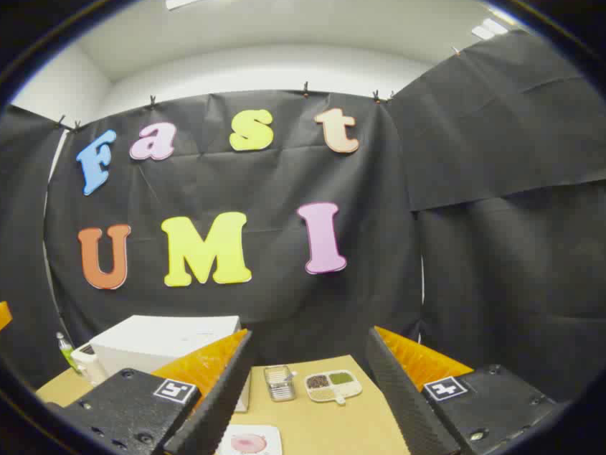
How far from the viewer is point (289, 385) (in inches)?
20.04

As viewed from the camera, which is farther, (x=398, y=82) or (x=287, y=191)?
(x=398, y=82)

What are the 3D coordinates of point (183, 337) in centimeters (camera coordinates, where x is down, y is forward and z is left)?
(32.9, 49.1, 32.3)

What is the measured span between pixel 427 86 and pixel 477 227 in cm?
71.4

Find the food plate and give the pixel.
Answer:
[250,443]

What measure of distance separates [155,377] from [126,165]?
3.587 ft

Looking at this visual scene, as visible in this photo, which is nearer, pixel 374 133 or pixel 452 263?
pixel 452 263

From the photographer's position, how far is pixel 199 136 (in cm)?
87.0

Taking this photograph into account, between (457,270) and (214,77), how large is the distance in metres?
1.561

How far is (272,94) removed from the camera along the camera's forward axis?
37.73 inches

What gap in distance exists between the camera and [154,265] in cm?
75.7

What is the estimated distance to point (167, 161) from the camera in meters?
0.829

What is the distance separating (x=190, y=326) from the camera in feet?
1.886

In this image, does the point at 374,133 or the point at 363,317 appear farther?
the point at 374,133

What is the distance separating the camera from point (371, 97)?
42.12 inches

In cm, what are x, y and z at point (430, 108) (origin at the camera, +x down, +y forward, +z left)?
(-58.8, 75.4, -54.3)

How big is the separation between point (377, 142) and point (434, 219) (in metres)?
0.485

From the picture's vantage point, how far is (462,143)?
649 millimetres
